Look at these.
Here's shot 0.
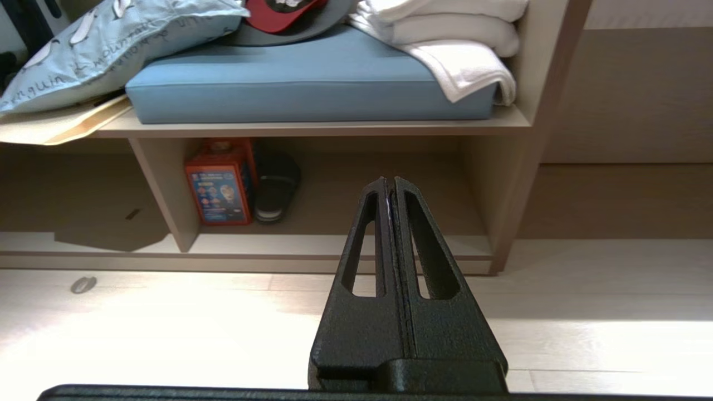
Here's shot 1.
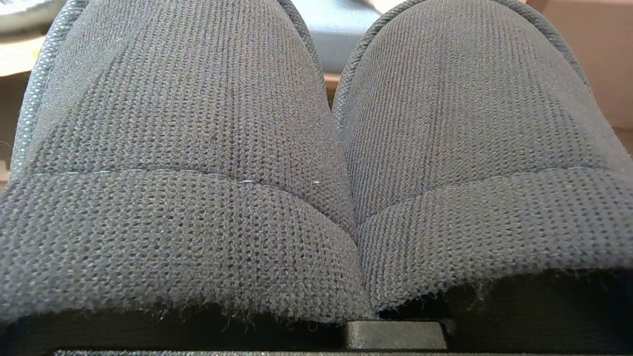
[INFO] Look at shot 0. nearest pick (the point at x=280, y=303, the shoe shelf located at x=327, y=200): the point at x=280, y=303
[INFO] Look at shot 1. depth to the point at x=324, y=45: 593 millimeters
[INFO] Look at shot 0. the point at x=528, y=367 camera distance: 757 millimeters
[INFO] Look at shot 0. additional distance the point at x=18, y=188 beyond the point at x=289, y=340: 346 millimeters
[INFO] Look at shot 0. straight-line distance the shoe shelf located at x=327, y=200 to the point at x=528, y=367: 653 millimeters
